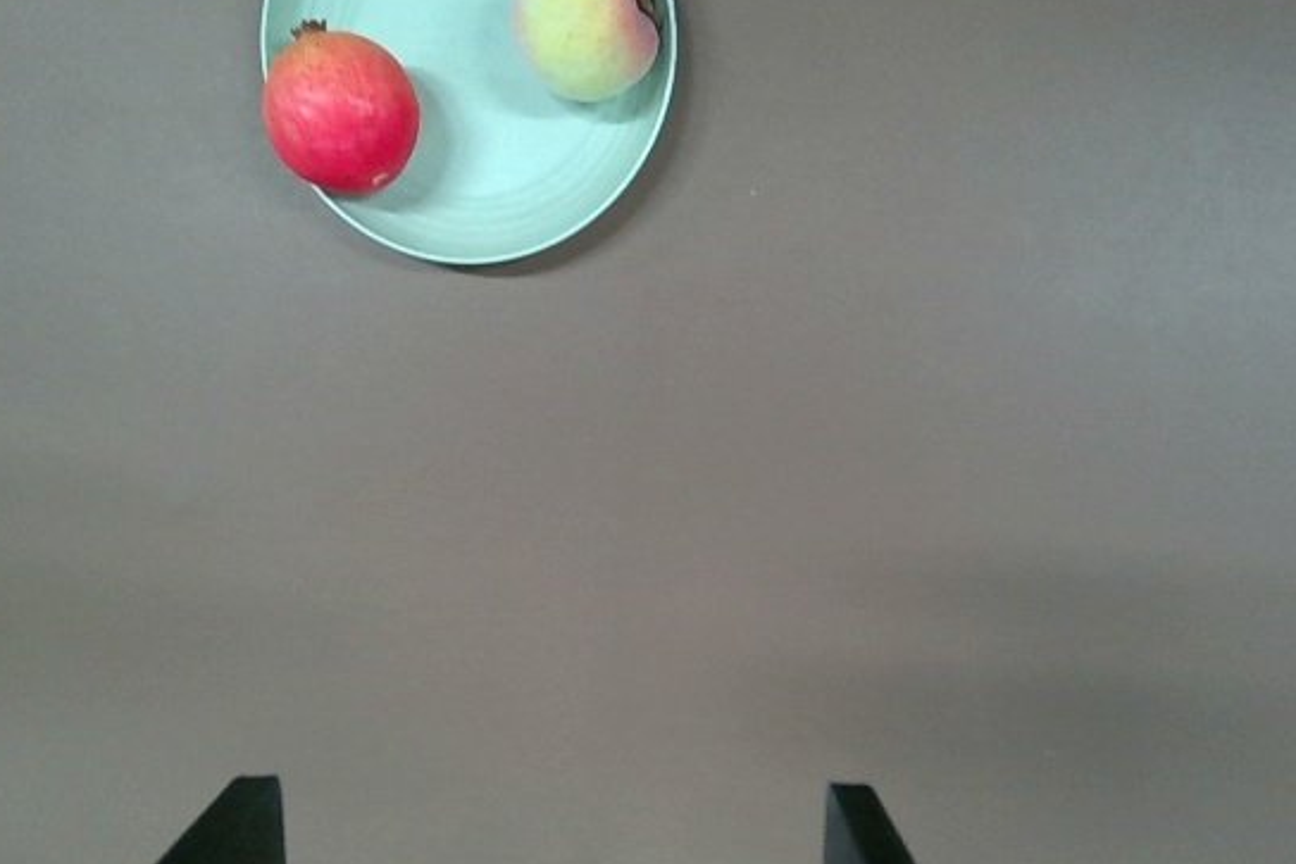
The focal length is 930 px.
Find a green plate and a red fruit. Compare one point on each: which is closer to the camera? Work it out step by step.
Green plate: pixel (480, 189), depth ~ 52.4 cm
Red fruit: pixel (344, 108), depth ~ 45.4 cm
Depths: 45.4 < 52.4
Closer to the camera: red fruit
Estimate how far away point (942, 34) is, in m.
0.496
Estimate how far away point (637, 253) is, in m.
0.526
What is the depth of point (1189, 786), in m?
0.552
